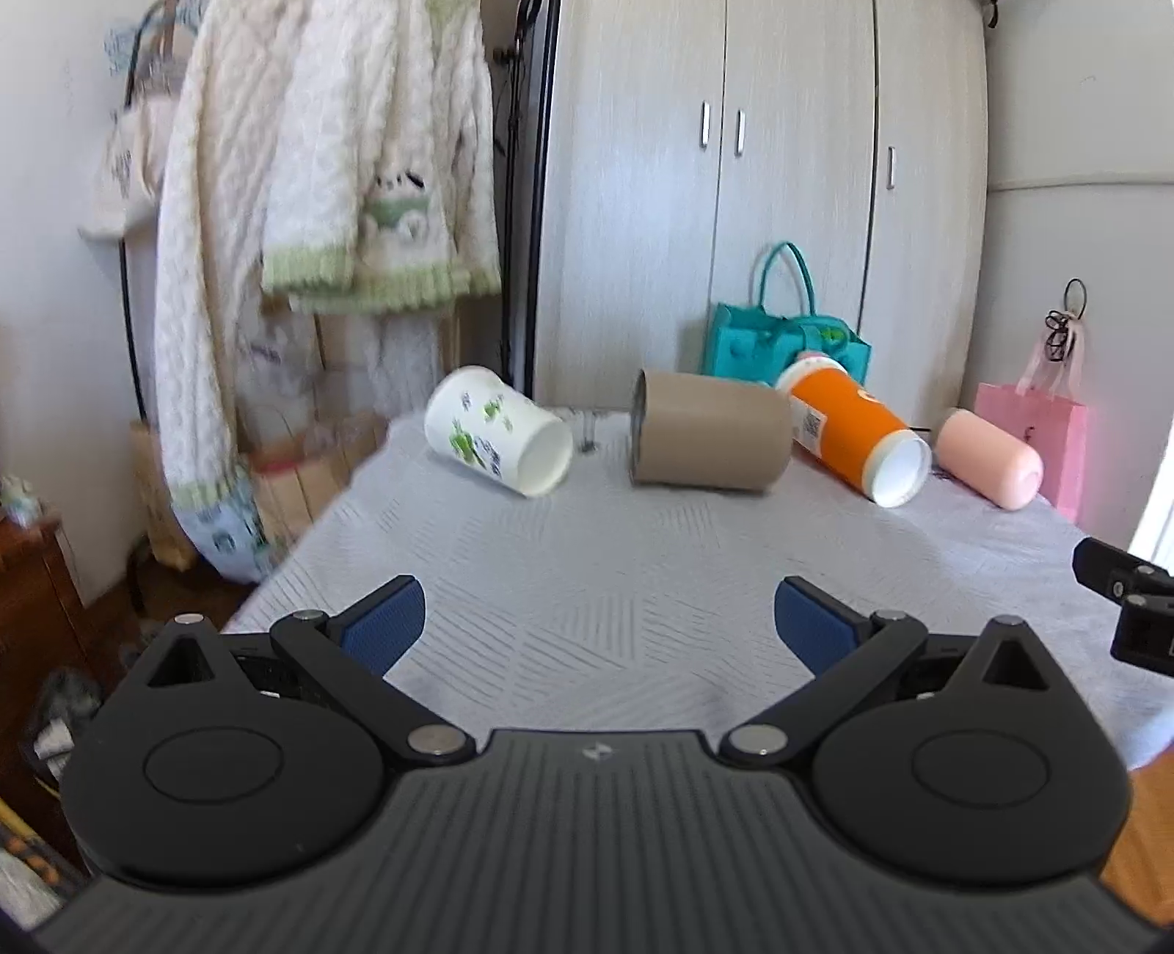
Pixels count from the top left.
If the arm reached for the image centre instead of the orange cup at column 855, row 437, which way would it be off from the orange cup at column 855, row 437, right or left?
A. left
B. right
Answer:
A
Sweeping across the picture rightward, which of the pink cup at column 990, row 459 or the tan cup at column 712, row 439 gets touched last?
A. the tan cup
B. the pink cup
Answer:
B
